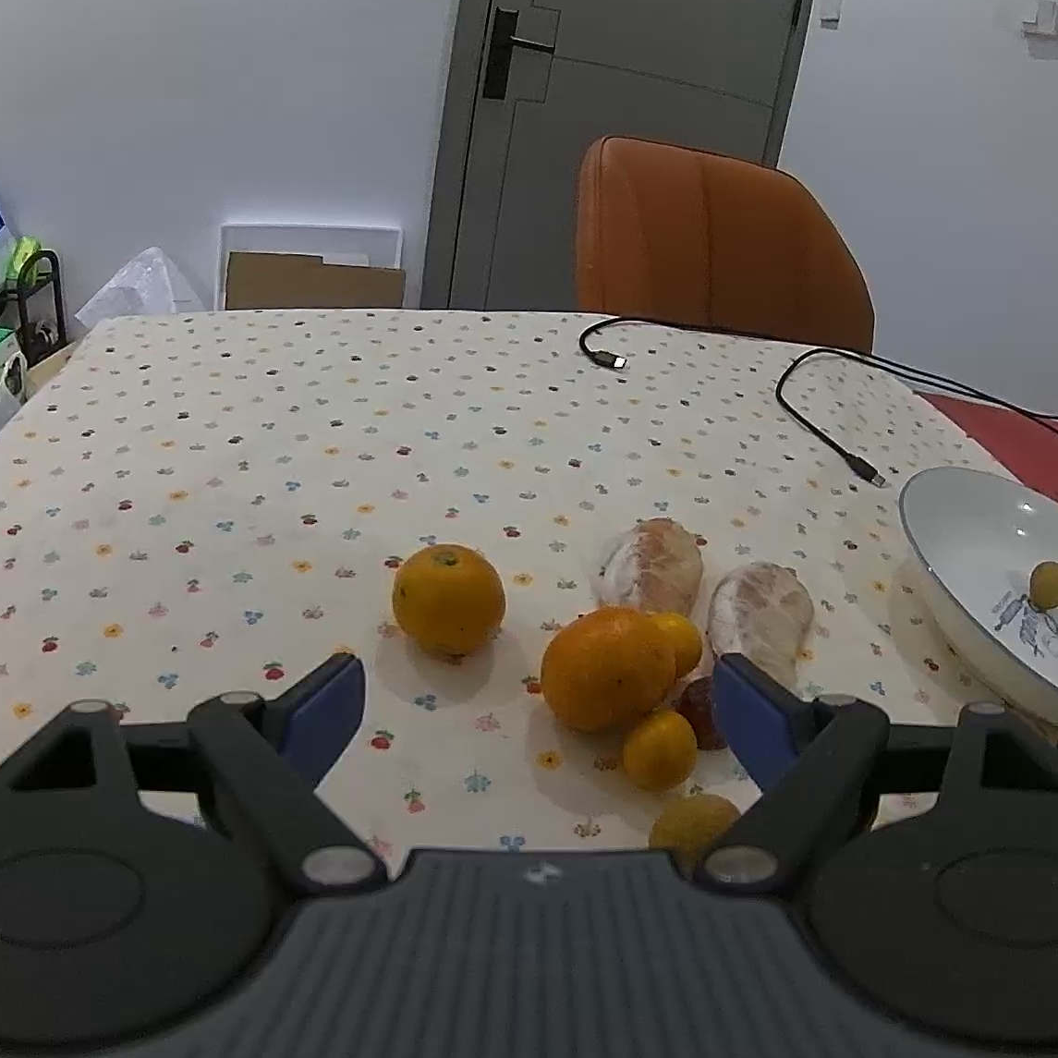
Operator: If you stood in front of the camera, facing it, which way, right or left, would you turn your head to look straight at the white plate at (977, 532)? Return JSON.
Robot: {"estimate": "left"}
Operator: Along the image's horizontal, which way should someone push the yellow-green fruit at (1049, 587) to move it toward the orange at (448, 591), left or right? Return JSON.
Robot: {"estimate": "left"}
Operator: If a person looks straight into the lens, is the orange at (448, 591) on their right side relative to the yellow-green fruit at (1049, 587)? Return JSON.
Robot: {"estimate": "yes"}
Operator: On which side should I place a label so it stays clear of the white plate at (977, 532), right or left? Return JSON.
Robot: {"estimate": "left"}
